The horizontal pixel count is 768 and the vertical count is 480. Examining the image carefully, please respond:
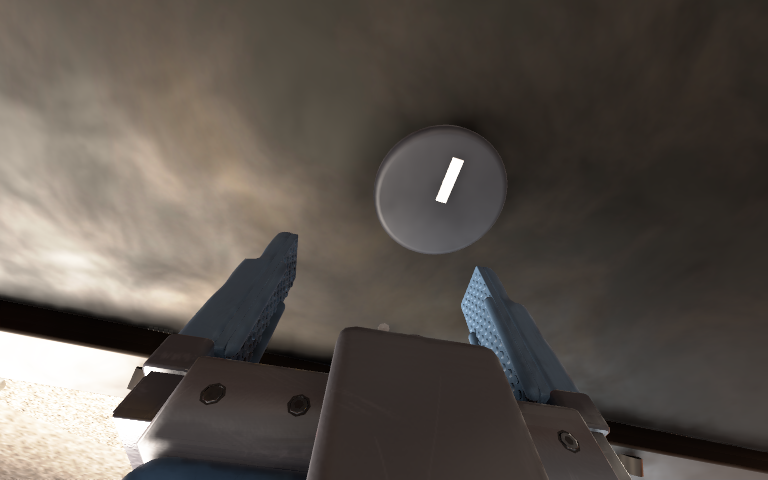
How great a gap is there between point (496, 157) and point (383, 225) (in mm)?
69

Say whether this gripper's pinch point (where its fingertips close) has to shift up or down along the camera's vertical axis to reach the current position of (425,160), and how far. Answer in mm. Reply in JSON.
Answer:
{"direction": "up", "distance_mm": 58}

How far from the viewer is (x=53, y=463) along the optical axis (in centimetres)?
177.4

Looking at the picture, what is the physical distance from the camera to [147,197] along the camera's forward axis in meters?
0.182

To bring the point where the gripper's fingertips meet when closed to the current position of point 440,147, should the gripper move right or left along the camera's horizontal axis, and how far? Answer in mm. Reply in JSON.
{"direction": "right", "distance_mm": 28}

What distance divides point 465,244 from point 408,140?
6.9 cm

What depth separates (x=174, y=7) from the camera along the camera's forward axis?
0.138 metres

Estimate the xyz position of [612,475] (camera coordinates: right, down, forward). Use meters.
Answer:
(0.048, 0.049, 0.060)

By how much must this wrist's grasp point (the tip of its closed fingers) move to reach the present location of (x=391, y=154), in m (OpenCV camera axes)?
(0.004, -0.061, -0.011)

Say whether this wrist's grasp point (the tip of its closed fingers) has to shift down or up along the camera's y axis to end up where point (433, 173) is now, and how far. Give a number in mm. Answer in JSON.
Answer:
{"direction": "up", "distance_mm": 52}

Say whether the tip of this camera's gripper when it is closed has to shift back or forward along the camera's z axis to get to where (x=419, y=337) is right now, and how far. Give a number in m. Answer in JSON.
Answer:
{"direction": "back", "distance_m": 0.102}

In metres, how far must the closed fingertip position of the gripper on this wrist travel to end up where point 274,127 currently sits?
0.103

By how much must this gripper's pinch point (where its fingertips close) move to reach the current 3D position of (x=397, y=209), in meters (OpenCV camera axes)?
(0.007, -0.034, 0.002)

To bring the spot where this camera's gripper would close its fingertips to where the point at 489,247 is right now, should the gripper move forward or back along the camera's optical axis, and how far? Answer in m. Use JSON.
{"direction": "forward", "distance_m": 0.043}

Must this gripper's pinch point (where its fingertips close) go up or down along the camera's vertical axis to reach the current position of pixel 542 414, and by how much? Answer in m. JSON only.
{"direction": "down", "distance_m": 0.025}

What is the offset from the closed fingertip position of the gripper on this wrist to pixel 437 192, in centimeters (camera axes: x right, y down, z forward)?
(2.9, -4.3, -0.2)

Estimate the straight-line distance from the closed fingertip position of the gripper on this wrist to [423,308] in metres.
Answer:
0.084

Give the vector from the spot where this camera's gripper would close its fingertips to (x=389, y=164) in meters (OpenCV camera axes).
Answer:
(0.003, -0.056, -0.009)

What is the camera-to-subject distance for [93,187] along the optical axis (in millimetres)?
179

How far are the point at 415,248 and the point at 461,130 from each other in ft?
0.226
